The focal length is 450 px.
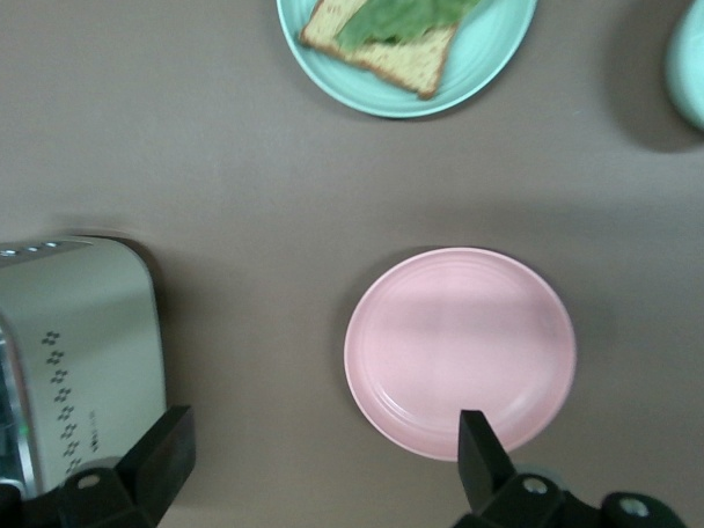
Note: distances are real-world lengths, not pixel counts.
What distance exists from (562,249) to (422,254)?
0.409 feet

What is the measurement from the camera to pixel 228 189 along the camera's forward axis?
15.88 inches

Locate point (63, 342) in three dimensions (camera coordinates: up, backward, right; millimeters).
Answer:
(-52, -296, -191)

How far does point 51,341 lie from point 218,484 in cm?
25.9

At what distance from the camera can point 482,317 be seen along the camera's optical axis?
15.90 inches

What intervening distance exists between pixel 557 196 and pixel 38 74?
0.47 meters

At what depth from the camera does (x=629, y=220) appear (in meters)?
0.38

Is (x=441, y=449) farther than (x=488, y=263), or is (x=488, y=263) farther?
(x=441, y=449)

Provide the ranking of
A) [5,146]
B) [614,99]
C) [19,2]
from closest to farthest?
[614,99]
[19,2]
[5,146]

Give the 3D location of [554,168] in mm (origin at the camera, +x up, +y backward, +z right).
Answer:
(81, -376, 171)

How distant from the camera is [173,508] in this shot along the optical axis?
47.5 cm

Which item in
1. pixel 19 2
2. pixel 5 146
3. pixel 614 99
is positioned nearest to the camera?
pixel 614 99

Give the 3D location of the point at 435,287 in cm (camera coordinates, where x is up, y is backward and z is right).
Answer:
(-2.1, -40.2, 7.5)

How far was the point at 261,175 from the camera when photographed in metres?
0.40

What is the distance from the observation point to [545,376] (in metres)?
0.40

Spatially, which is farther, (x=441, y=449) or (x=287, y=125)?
(x=441, y=449)

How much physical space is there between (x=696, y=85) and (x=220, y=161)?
38.5 centimetres

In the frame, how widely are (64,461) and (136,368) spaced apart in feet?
0.30

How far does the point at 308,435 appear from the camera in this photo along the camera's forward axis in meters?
0.45

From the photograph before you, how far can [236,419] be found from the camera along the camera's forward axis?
1.469 ft

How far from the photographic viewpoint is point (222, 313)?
16.82 inches

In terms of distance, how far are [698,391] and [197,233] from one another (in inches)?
18.86
